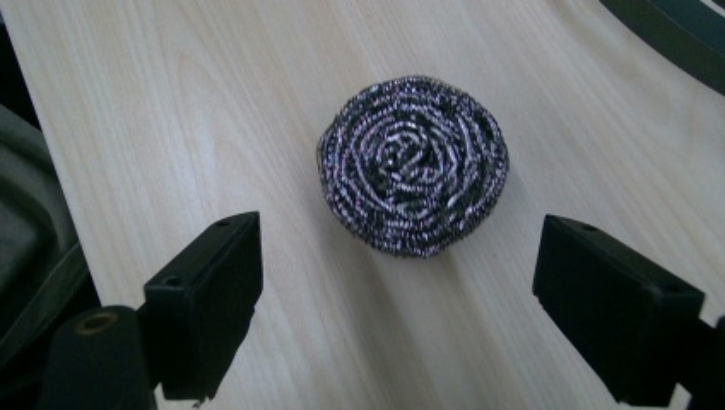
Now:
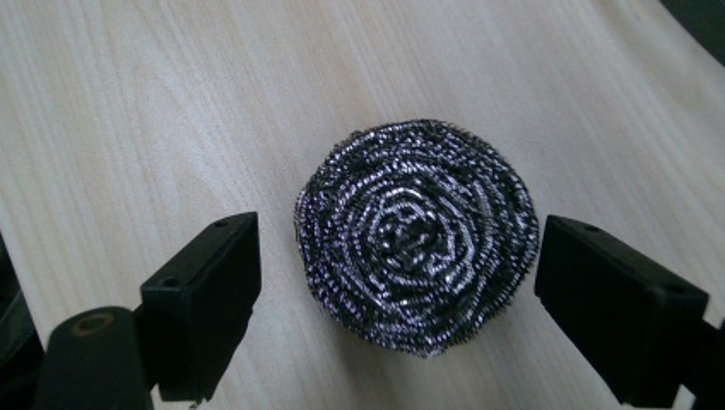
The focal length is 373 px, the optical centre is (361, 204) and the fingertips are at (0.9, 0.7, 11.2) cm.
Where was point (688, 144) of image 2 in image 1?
[629, 106]
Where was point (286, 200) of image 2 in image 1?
[305, 157]
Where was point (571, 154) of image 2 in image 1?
[537, 116]
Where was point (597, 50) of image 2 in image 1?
[552, 36]
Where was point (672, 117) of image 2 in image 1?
[615, 86]
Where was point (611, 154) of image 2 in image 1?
[568, 116]
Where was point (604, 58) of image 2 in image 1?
[558, 43]
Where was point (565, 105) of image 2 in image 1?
[529, 78]
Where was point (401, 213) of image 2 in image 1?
[401, 140]
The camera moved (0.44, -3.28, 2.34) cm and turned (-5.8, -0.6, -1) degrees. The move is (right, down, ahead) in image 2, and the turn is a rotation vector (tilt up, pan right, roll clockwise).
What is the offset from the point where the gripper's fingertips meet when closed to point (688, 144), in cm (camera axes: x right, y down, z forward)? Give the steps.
Match in image 1: (629, 106)
Lens distortion: small
With the camera's turn undone = (629, 106) rotated by (5.8, 0.6, 1) degrees = (646, 68)
Parallax in y = 68 - 144 = -76 px
Pixels from centre = 68 - 204 = -136 px
Depth = (focal length * move down - pixels from centre * move ahead) / parallax = (373 * (-3.28) - (-136) * 2.34) / (-76) = (-1223.44 - (-318.24)) / (-76) = -905.2 / (-76) = 11.9 cm
Right of the camera = (x - centre x) * depth / focal length = (688 - 361) * 11.9 / 373 = 10.4 cm
Down from the camera = (y - centre y) * depth / focal length = (144 - 204) * 11.9 / 373 = -1.9 cm
Offset = (right, down, depth) - fingertips = (10.4, -1.9, 11.9) - (0.9, 0.7, 11.2) = (9.5, -2.6, 0.7) cm
Between the fingers? no
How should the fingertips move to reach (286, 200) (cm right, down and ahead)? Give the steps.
Match in image 1: (305, 157)
Lens distortion: small
With the camera's turn undone = (305, 157) rotated by (5.8, 0.6, 1) degrees = (309, 117)
Parallax in y = 117 - 200 = -83 px
Pixels from centre = 117 - 204 = -87 px
Depth = (focal length * move down - pixels from centre * move ahead) / parallax = (373 * (-3.28) - (-87) * 2.34) / (-83) = (-1223.44 - (-203.58)) / (-83) = -1019.86 / (-83) = 12.3 cm
Right of the camera = (x - centre x) * depth / focal length = (286 - 361) * 12.3 / 373 = -2.5 cm
Down from the camera = (y - centre y) * depth / focal length = (200 - 204) * 12.3 / 373 = -0.1 cm
Offset = (right, down, depth) - fingertips = (-2.5, -0.1, 12.3) - (0.9, 0.7, 11.2) = (-3.4, -0.8, 1.1) cm
Between the fingers? maybe
